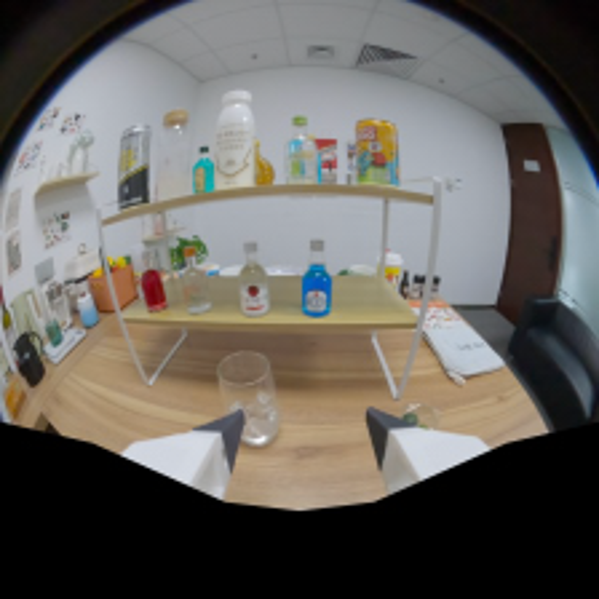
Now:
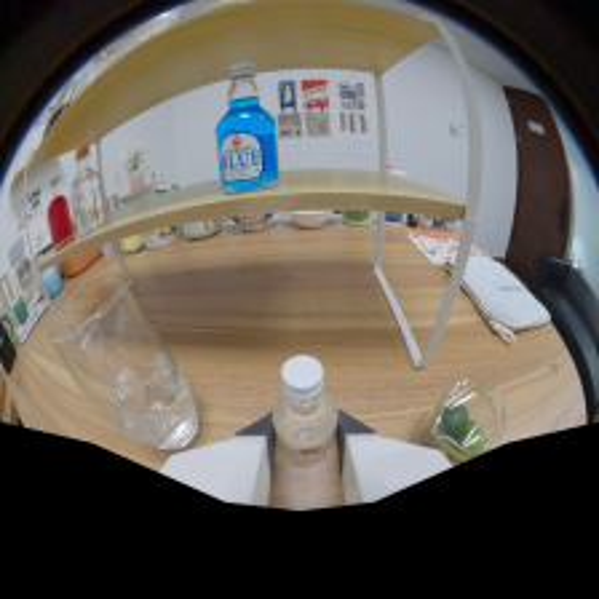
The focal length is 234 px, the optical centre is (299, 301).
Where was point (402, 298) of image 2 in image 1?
[389, 358]
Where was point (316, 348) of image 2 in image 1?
[337, 389]
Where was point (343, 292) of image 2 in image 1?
[351, 355]
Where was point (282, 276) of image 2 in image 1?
[310, 342]
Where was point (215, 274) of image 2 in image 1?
[260, 337]
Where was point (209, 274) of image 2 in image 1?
[256, 336]
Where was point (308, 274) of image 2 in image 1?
[328, 341]
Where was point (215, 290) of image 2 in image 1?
[264, 350]
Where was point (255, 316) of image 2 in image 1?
[297, 370]
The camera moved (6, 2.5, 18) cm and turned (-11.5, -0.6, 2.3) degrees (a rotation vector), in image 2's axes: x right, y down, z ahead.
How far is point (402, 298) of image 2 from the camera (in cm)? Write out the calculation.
Same point in image 1: (389, 358)
Lens distortion: too large to triangulate
Estimated depth ~ 30.1 cm
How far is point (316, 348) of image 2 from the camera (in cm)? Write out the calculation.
Same point in image 1: (337, 389)
Lens distortion: too large to triangulate
Estimated depth ~ 23.8 cm
